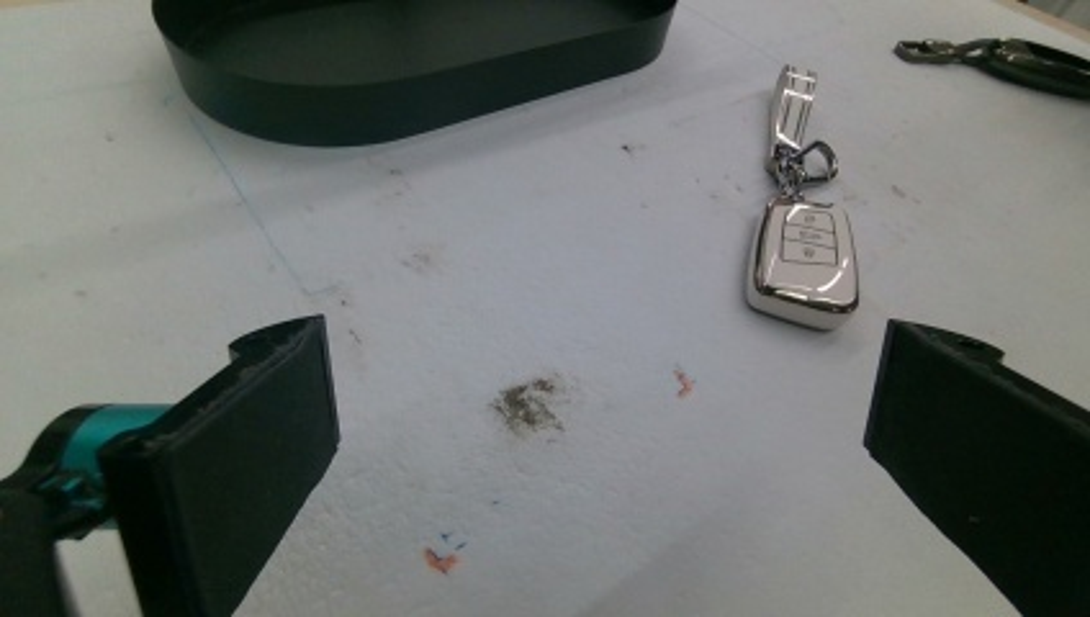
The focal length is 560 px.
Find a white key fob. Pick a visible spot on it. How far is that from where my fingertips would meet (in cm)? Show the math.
Where the fingertips would meet: pixel (592, 345), depth ≈ 11.4 cm
White key fob: pixel (803, 276), depth ≈ 21.6 cm
Ahead = object depth - fingertip depth = 21.6 - 11.4 = 10.2 cm
Right of the fingertips ≈ 9.1 cm
Down from the fingertips ≈ -2.0 cm
Distance = √(ahead² + right² + down²) = √(10.2² + 9.1² + (-2.0)²) = 13.8 cm
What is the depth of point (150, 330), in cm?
18.3
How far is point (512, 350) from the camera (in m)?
0.197
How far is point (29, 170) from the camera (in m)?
0.221
